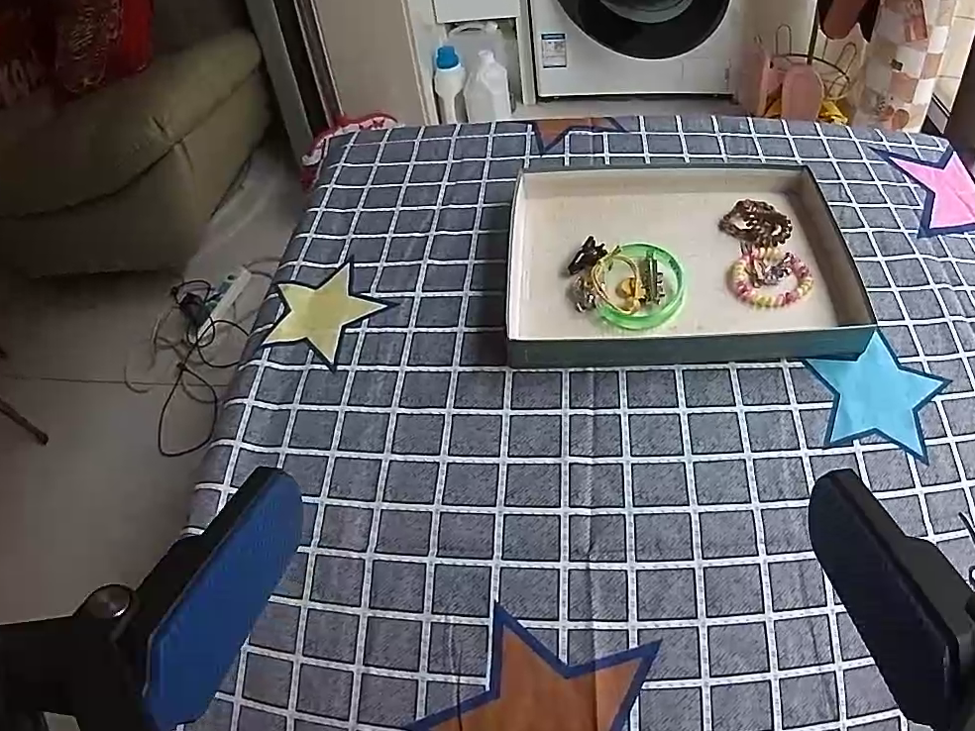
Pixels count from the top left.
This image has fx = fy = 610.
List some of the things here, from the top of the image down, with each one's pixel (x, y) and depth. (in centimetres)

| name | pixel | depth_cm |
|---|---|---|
| white detergent bottle | [449, 73] | 150.0 |
| white detergent bottle | [487, 90] | 150.6 |
| green bracelet | [670, 268] | 51.7 |
| colorful beaded bracelet | [741, 283] | 49.4 |
| white power strip | [234, 298] | 128.4 |

